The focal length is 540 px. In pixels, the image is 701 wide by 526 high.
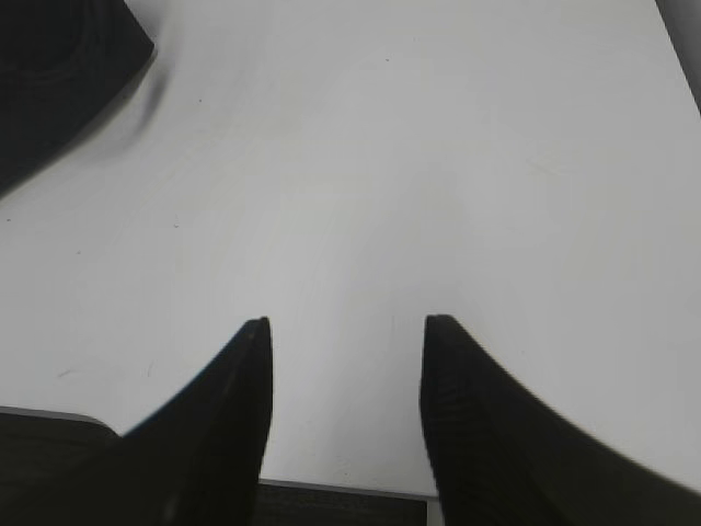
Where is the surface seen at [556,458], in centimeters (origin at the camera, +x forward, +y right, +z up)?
(6.9, 2.6, -2.7)

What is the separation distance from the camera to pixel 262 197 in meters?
0.411

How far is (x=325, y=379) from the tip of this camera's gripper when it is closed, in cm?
22.0

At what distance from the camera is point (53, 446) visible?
0.305 meters

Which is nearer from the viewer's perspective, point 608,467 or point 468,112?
point 608,467

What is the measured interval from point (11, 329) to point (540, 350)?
338mm

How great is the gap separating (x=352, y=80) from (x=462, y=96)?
10.1cm

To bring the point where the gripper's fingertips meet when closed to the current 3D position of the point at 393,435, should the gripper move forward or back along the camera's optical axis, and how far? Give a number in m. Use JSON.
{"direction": "forward", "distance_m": 0.194}

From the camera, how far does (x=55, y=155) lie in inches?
16.77

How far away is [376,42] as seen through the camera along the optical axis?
52.3 cm

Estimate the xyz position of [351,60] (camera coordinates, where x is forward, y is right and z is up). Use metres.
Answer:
(0.505, -0.002, 0.171)

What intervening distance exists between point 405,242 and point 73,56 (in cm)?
26.1

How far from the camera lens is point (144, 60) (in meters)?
0.483

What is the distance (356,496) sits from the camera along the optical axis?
0.299 m

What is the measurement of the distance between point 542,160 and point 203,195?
0.897ft

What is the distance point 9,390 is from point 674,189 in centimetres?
48.9

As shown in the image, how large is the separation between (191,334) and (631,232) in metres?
0.324

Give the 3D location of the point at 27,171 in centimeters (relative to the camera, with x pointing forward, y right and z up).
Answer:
(41.0, -24.6, 5.4)

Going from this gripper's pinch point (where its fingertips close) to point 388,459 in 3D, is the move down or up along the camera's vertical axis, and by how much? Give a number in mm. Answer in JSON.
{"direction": "down", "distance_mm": 98}

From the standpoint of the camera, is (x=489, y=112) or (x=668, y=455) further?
(x=489, y=112)

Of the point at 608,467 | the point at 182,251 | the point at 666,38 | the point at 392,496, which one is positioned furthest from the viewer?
the point at 666,38

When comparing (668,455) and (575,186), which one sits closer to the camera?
(668,455)

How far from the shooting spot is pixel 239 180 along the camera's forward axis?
1.377 feet

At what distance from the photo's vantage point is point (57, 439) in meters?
0.307

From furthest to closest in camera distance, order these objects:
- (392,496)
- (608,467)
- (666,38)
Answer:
(666,38) → (392,496) → (608,467)

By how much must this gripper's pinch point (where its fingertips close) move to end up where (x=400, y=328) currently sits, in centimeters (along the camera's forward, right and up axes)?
(23.3, 3.2, -3.1)

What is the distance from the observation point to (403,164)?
17.11 inches
